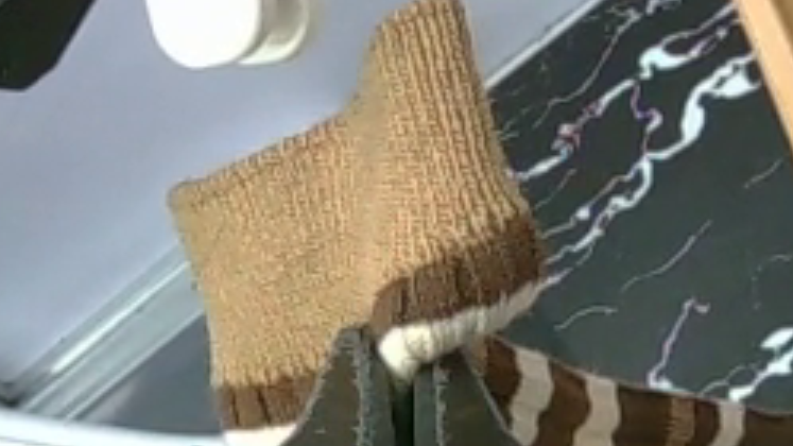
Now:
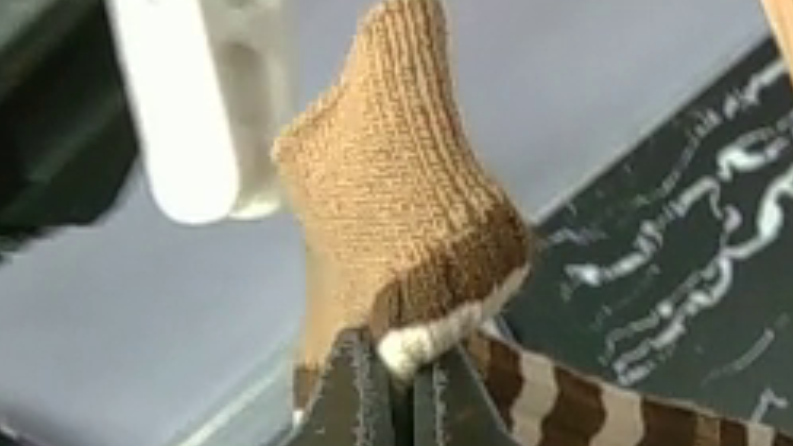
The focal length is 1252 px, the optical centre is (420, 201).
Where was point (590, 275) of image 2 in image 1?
hidden
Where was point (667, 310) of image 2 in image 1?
[585, 214]
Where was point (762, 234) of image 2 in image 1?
[685, 136]
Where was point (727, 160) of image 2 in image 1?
[648, 60]
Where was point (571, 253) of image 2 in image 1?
hidden
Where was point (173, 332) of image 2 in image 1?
[58, 234]
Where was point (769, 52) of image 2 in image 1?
out of view
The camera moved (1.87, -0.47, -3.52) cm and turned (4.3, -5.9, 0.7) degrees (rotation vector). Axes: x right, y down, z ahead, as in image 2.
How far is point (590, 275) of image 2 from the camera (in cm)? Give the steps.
In image 1: hidden, so can't triangulate
Estimated depth ≈ 69.8 cm
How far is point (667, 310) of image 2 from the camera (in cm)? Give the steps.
In image 1: (585, 214)
Lens distortion: small
With the camera's turn undone = (585, 214) rotated by (-4.3, 5.9, -0.7) degrees = (720, 307)
Disparity in x = 720 - 667 = 53 px
Pixels from centre = 720 - 420 = 300 px
Depth = (focal length · move right - pixels from centre · move ahead) / disparity = (1252 · 1.87 - 300 · (-3.52)) / 53 = (2341.24 - (-1056)) / 53 = 3397.24 / 53 = 64.1 cm
